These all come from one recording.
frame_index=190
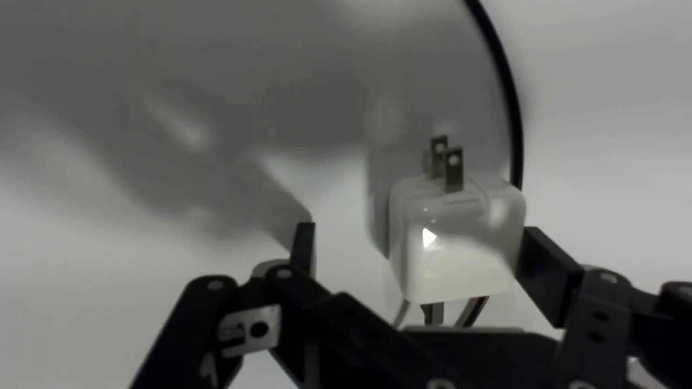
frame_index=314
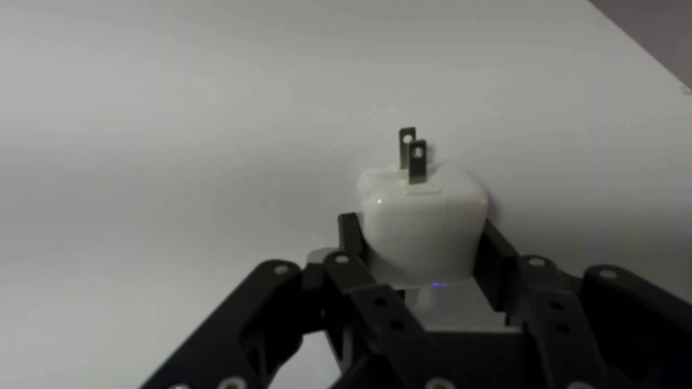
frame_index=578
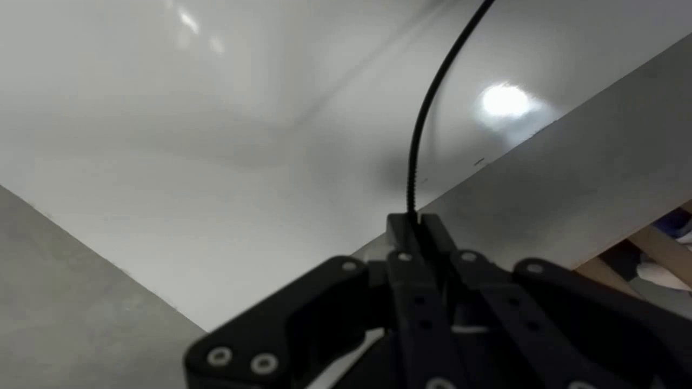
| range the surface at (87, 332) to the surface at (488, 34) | 0.277 m |
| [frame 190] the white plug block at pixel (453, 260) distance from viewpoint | 0.152 m |
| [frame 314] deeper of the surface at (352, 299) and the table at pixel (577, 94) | the table at pixel (577, 94) |
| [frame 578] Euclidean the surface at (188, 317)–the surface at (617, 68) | 0.295 m |
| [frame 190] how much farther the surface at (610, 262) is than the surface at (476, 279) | 0.043 m |
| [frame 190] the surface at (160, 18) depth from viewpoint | 0.125 m |
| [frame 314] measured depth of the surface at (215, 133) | 0.174 m |
